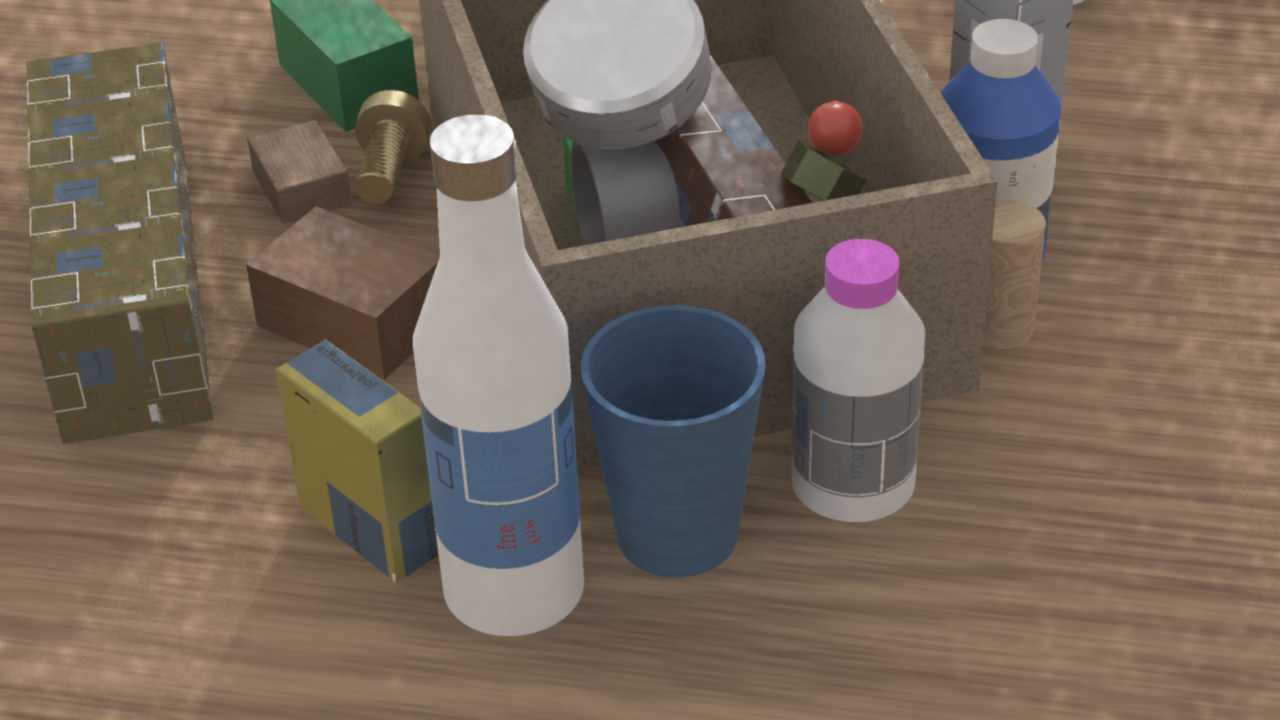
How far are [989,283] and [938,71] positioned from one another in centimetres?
23.6

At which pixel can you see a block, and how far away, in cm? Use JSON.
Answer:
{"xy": [343, 289], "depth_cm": 107.7}

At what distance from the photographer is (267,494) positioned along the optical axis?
3.376 feet

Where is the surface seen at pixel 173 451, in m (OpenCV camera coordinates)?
(-0.212, 0.042, 1.052)

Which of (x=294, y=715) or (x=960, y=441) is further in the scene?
(x=960, y=441)

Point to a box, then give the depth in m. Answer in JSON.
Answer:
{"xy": [113, 246], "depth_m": 1.052}

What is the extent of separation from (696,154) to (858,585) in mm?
220

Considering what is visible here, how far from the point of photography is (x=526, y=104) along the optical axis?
1.25 metres

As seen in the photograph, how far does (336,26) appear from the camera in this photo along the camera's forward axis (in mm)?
1239

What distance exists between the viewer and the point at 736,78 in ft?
4.14

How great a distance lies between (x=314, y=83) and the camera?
49.30 inches

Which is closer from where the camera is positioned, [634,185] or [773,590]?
[773,590]

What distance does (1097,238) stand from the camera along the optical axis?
3.775 ft

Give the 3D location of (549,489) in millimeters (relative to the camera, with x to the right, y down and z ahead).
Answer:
(-36, 51, 916)

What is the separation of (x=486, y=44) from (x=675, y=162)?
0.621ft

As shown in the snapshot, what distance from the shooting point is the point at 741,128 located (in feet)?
3.57

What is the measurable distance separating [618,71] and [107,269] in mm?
248

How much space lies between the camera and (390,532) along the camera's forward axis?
3.164 feet

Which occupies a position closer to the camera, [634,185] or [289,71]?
[634,185]
